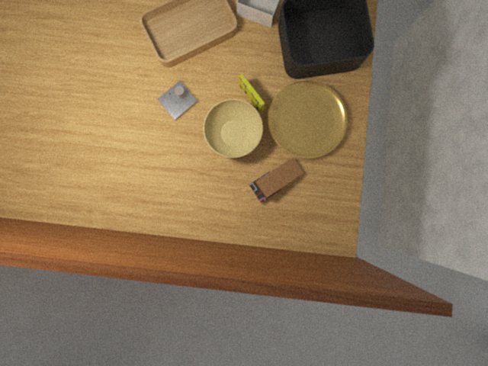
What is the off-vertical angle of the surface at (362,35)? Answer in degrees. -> 0 deg
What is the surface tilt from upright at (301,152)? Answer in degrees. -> 66 deg
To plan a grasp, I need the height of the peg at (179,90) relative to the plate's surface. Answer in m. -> 0.025 m
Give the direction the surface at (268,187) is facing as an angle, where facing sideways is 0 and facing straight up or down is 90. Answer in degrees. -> 78 deg
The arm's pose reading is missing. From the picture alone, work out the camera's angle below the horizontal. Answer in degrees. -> 86 deg
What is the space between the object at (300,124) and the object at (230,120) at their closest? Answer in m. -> 0.035 m
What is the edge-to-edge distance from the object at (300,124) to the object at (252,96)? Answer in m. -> 0.014 m
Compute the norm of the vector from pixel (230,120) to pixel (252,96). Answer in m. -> 0.088 m
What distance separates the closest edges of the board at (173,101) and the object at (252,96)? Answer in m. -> 0.126 m
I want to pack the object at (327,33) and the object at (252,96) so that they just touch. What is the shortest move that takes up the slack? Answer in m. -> 0.117 m
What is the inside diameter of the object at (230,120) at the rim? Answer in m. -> 0.151 m
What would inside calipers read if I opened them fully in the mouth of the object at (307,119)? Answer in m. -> 0.212 m
